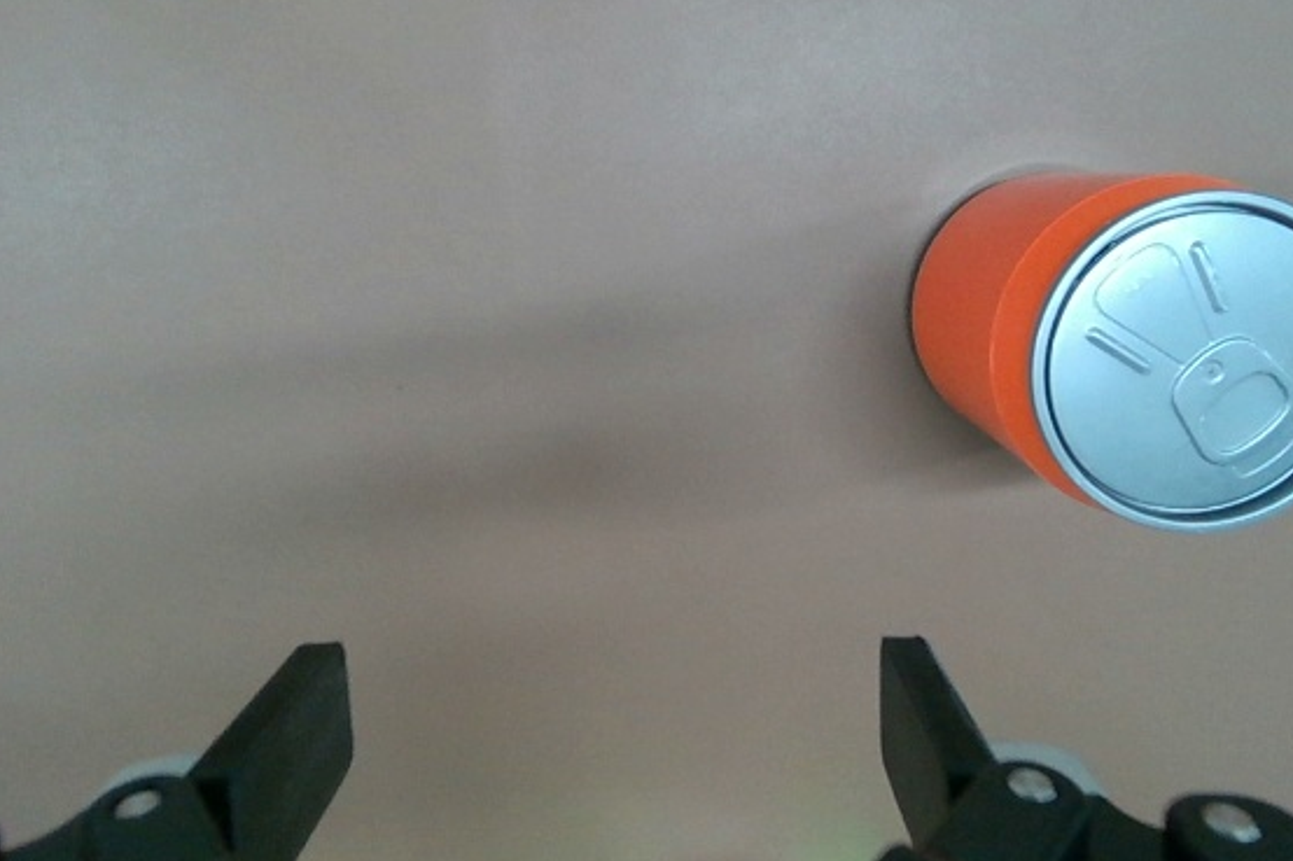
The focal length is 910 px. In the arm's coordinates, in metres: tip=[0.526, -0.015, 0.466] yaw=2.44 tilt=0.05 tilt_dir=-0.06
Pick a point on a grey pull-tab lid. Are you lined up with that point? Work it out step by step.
Grey pull-tab lid: pixel (1207, 353)
Where the gripper would land: (681, 310)
Offset right in the image: about 0.254 m
Offset up in the image: about 0.004 m
Image right, in the arm's axes = (cos(yaw), sin(yaw)) = (cos(2.44), sin(2.44)) = (-0.764, 0.645)
Image up, in the arm's axes = (-sin(yaw), cos(yaw)) = (-0.645, -0.764)
Move = offset right * image right + offset up * image up = 0.254 * (-0.764, 0.645) + 0.004 * (-0.645, -0.764) = (-0.197, 0.161) m
Target = tip + move = (0.526, -0.015) + (-0.197, 0.161) = (0.329, 0.146) m
Length of the move = sqrt((-0.197)^2 + 0.161^2) = 0.254 m
Lined up (within 0.02 m)? 0.254 >= 0.02, so no
